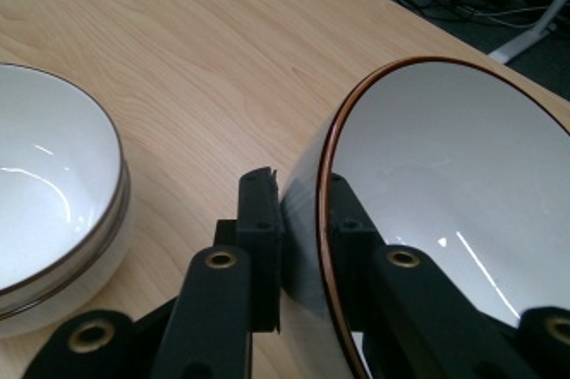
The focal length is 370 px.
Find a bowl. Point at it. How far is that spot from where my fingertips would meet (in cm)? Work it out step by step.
Where the fingertips would meet: at (289, 201), depth ≈ 11.2 cm
Bowl: at (31, 170), depth ≈ 18.4 cm
Forward = object depth - fingertip depth = 18.4 - 11.2 = 7.2 cm
Right of the fingertips ≈ -12.2 cm
Down from the fingertips ≈ -1.0 cm
Straight-line distance = √(forward² + right² + down²) = √(7.2² + (-12.2)² + (-1.0)²) = 14.2 cm
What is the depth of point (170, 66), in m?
0.329
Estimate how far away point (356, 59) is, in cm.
36.1
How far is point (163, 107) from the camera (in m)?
0.300
